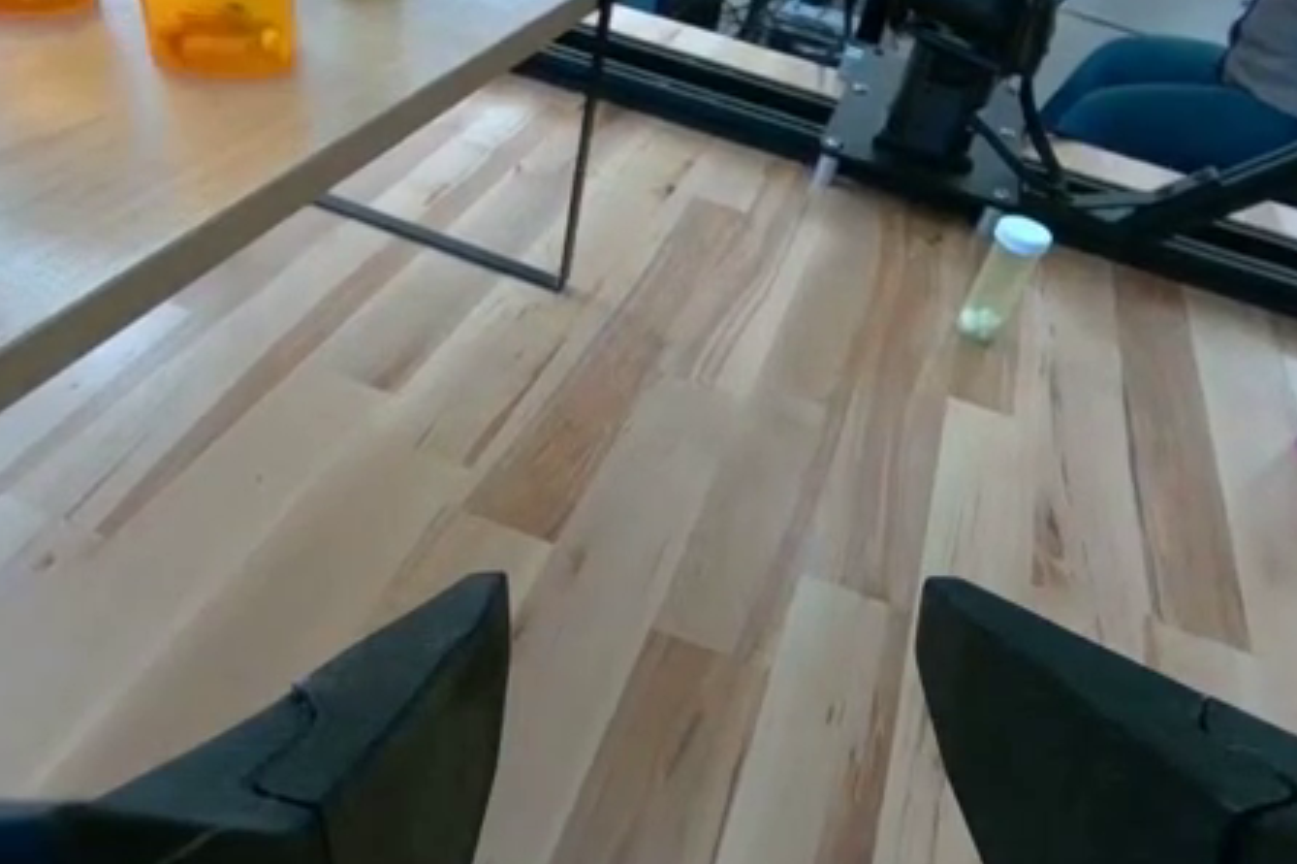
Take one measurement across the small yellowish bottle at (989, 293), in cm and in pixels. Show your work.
True size ≈ 6.6 cm
Edge pixels: (966, 336), (1031, 222)
Apparent size = √((1031 − 966)² + (336 − 222)²) = 131 px
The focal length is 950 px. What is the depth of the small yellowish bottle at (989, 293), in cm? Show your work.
Depth = focal length × true size / apparent size = 950 × 6.6 / 131 = 47.9 cm
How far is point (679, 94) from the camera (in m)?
0.637
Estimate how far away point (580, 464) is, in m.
0.383
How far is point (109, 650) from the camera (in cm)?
28.7
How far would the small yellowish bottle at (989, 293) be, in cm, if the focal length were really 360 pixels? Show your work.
Depth = focal length × true size / apparent size = 360 × 6.6 / 131 = 18.1 cm
